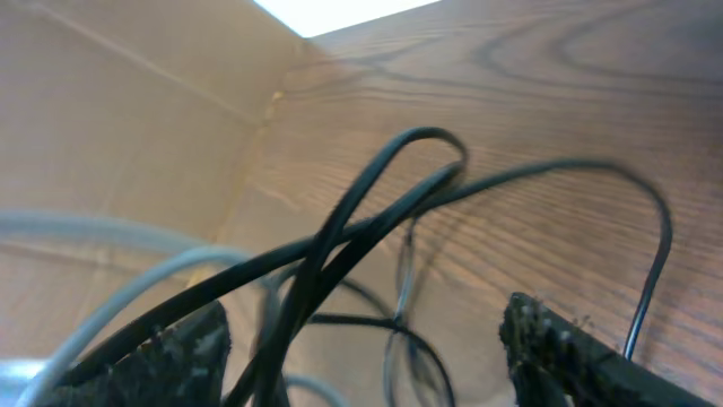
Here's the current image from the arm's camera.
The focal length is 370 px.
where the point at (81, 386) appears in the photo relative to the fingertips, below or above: Below.
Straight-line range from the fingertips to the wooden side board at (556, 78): 34.3cm.
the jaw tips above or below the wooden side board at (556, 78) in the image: Below.
